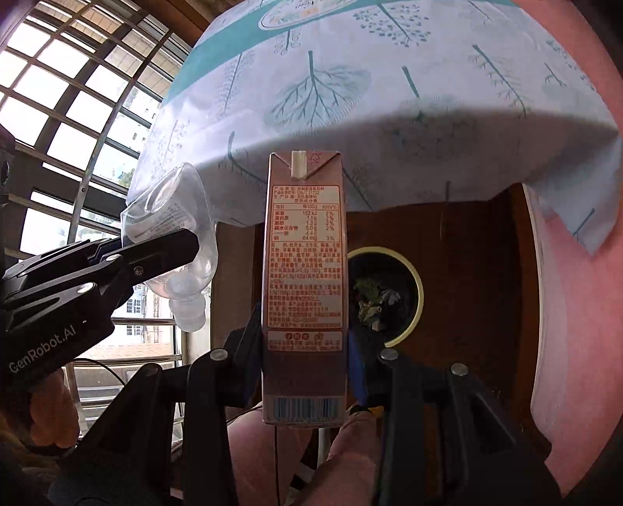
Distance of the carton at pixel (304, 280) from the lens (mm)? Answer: 102mm.
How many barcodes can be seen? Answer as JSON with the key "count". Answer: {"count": 1}
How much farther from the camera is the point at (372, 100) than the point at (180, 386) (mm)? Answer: 72mm.
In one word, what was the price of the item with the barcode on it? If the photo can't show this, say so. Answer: Unknown
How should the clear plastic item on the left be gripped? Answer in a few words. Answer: Gently, to avoid crushing it.
